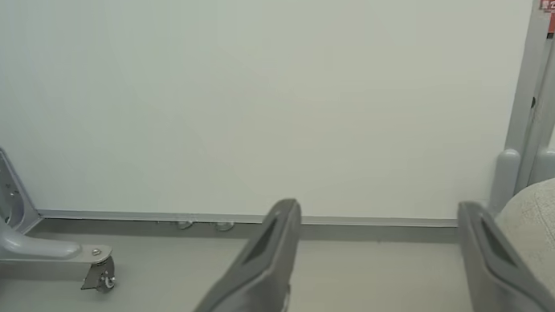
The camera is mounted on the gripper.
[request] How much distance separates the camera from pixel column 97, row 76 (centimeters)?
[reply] 80.8 centimeters
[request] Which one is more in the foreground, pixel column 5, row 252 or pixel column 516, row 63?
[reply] pixel column 516, row 63
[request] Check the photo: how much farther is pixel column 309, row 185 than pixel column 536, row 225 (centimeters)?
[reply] 45.1 centimeters
